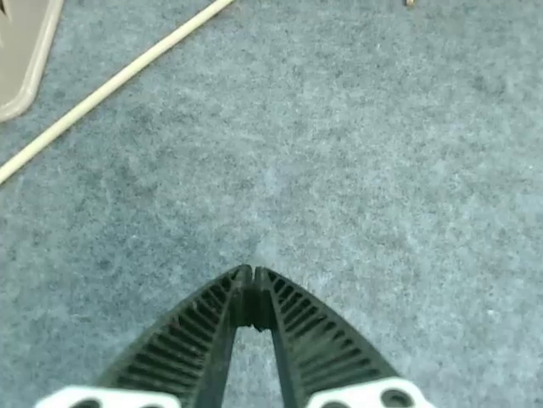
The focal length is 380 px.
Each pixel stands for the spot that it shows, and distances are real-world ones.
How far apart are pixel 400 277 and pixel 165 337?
0.376 ft

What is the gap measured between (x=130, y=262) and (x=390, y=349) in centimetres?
12.0

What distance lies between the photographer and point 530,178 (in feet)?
0.626

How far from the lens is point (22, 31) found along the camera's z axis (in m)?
0.198

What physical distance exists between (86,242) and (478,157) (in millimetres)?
194

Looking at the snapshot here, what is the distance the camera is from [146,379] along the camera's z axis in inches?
3.15

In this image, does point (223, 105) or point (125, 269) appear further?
point (223, 105)

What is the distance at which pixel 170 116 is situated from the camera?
0.200 m

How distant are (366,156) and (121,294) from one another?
0.132m

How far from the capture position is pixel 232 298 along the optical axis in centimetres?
11.3

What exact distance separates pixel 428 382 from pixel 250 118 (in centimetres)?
14.7

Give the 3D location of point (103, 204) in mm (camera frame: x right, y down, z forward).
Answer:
(-85, 0, 182)

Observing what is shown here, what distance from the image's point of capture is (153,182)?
0.613 feet

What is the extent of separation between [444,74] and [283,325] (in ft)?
0.579

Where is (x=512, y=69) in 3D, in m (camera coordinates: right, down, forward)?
(0.129, -0.076, 0.214)

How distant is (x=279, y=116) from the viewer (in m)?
0.201

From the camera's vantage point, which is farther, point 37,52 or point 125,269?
point 37,52

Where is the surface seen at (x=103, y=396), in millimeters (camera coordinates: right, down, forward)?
(-33, 36, 72)

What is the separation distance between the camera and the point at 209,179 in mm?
188

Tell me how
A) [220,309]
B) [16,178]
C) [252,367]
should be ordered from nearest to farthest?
[220,309] < [252,367] < [16,178]

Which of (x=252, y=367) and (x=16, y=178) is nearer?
(x=252, y=367)

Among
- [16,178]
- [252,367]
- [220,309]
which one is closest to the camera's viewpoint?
[220,309]

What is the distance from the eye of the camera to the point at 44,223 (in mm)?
179
